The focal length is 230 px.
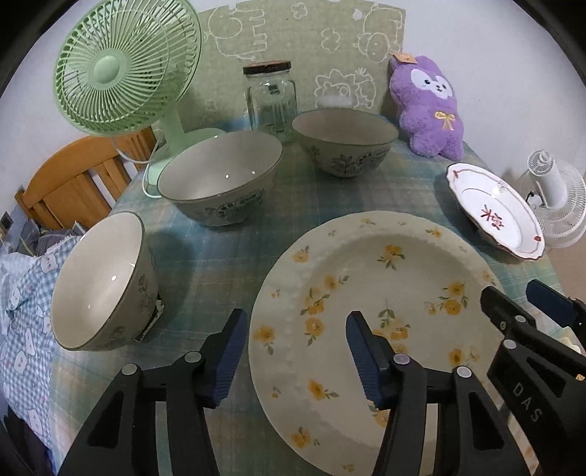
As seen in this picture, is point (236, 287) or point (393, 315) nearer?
point (393, 315)

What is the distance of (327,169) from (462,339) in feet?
0.720

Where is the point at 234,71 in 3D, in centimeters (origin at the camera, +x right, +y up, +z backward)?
(-11.9, 36.1, -32.0)

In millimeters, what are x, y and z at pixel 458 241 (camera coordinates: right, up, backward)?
(145, 13, -162)

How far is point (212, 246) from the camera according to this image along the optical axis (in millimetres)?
219

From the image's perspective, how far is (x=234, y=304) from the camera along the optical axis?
18.0 centimetres

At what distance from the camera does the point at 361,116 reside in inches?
10.02

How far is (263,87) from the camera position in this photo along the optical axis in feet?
0.811

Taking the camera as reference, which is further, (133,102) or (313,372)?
(133,102)

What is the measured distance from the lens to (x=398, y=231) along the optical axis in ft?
0.573

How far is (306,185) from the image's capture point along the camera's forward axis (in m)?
0.267

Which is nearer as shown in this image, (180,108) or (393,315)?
(393,315)

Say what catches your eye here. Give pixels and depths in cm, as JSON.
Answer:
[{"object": "floral plate", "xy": [366, 264], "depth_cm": 17.7}]

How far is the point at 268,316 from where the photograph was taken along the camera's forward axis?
0.137m

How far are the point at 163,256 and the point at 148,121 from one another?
185 mm

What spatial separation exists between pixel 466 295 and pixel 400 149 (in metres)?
0.277

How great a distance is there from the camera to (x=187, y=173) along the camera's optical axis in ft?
0.701

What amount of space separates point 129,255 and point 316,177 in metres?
0.232
